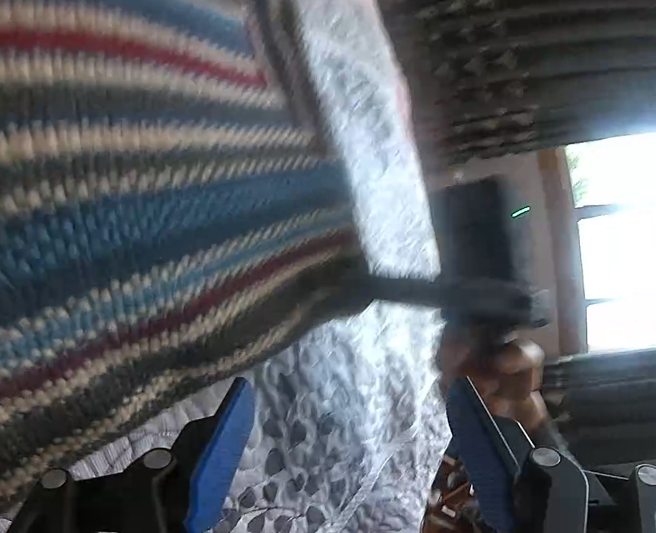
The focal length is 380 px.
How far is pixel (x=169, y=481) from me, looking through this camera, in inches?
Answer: 2.8 in
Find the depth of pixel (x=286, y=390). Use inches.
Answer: 10.0 in
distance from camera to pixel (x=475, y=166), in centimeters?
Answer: 200.3 cm
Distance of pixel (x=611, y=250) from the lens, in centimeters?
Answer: 188.2 cm
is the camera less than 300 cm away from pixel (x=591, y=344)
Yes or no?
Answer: Yes
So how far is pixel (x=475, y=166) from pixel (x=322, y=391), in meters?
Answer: 2.019 m
